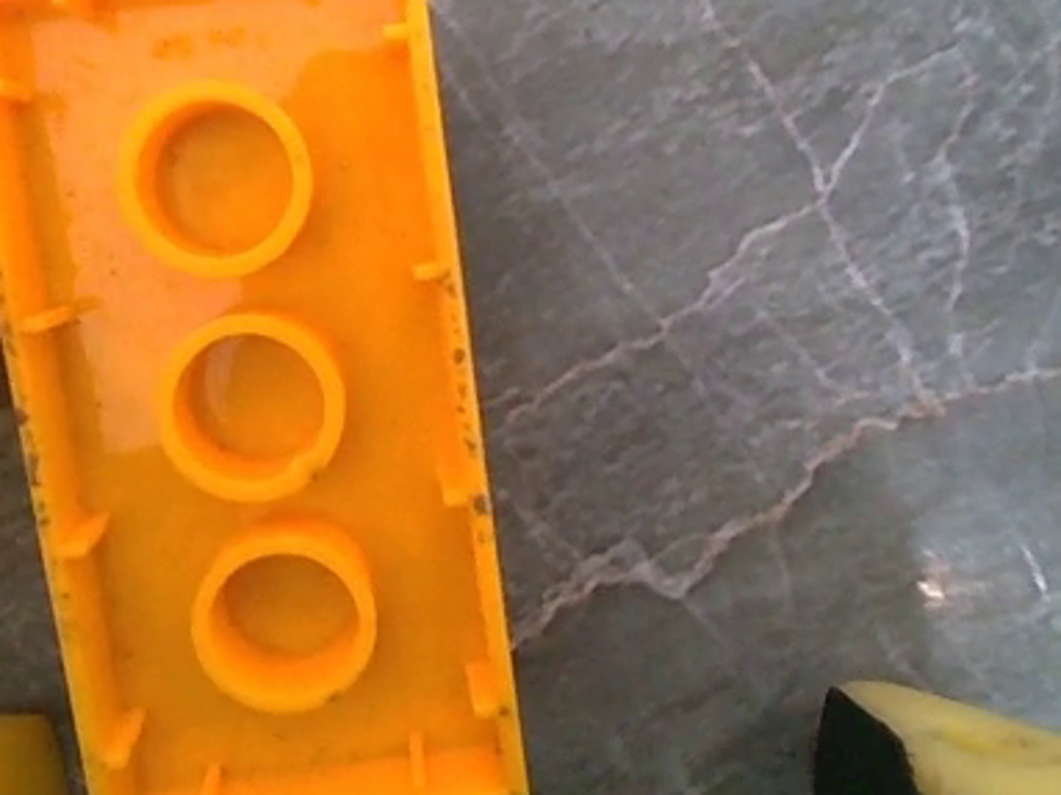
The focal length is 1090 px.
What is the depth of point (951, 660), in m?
0.093
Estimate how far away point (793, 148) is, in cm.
8.7
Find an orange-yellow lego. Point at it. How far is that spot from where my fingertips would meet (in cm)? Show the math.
Where the fingertips would meet: pixel (429, 744), depth ≈ 9.4 cm
Orange-yellow lego: pixel (203, 117), depth ≈ 7.7 cm
Forward = object depth - fingertip depth = 7.7 - 9.4 = -1.7 cm
Right of the fingertips ≈ -1.6 cm
Down from the fingertips ≈ -5.0 cm
Straight-line distance = √(forward² + right² + down²) = √((-1.7)² + (-1.6)² + (-5.0)²) = 5.5 cm
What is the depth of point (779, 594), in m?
0.092
